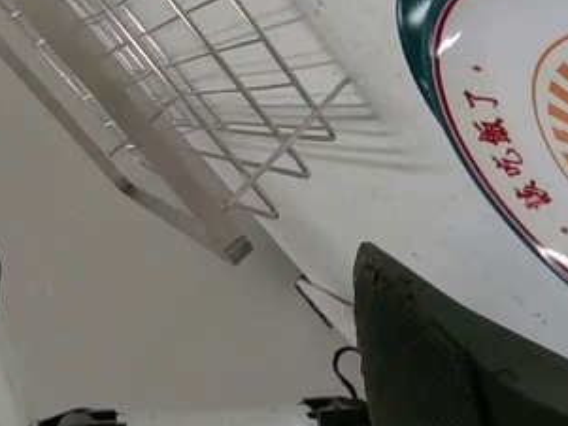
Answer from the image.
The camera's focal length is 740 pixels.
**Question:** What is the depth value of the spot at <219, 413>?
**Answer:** Estimated at 73.2 cm.

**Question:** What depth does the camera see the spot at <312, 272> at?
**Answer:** Its depth is about 94.6 cm.

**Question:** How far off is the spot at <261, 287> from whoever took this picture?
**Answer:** I'd estimate 107.6 cm.

